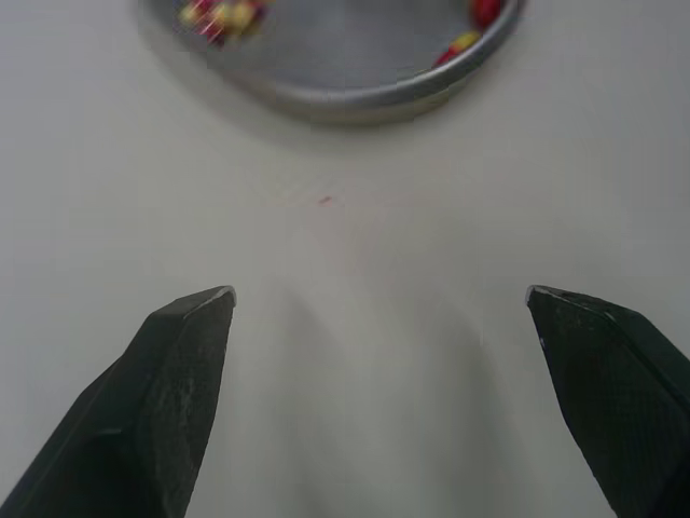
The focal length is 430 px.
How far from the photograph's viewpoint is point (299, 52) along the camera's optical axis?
172 millimetres

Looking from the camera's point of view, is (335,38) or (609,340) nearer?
(609,340)

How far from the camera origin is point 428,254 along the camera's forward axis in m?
0.144

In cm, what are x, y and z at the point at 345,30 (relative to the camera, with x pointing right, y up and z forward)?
(-0.1, 9.3, 17.3)

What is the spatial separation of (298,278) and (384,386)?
0.148 feet

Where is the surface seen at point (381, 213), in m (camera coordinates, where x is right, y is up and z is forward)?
(0.012, 0.016, 0.150)

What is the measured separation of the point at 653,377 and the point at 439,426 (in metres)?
0.073

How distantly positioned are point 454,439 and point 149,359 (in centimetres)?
9.3

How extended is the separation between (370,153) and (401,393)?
0.276 ft

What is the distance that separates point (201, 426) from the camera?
7.6cm

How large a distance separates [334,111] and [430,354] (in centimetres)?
8.5

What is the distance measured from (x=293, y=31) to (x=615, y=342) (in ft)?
0.543

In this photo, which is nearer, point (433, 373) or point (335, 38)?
point (433, 373)

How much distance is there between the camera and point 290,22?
178mm

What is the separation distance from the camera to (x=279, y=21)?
0.587 feet

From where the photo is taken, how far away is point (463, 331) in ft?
0.440

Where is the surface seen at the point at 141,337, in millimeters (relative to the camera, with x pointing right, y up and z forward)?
(-33, -13, 69)

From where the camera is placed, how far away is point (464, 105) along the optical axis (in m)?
0.159

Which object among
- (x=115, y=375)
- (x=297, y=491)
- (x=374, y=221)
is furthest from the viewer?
(x=374, y=221)

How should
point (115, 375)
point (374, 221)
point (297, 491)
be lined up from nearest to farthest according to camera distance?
point (115, 375)
point (297, 491)
point (374, 221)

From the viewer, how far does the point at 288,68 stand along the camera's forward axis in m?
0.170

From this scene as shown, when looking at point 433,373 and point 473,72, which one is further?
point 473,72

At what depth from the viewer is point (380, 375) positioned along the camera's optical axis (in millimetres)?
133
